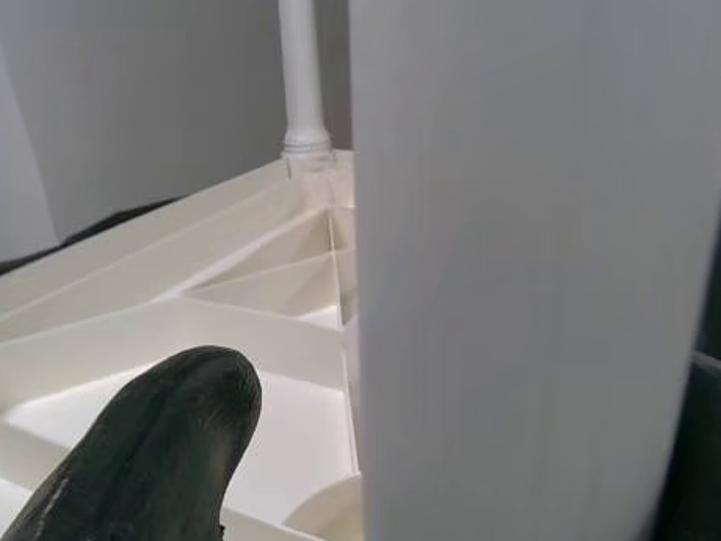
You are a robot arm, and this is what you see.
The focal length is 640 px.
is the spot at 118,419 further away than 5 cm from cam
(Y/N)

Y

Camera distance of the spot at 549,408? [centimeters] Roughly is fine.

6

The spot at 466,422 is how far from the camera? [centimeters] Roughly is fine.

6

Give me the depth of the spot at 445,488. [centimeters] Roughly is fine.

7

What is the distance between the camera and the spot at 560,516? [centimeters] Roughly is fine.

6

What is the distance between the spot at 466,422 and the spot at 144,530, measured point to point? [centimeters] Roughly is fine.

3

Which is more close to camera, the spot at 144,530 or the spot at 215,399?

spot at 144,530

How much is the distance from the spot at 445,488 to the spot at 118,419? [centimeters] Roughly is fine.

4

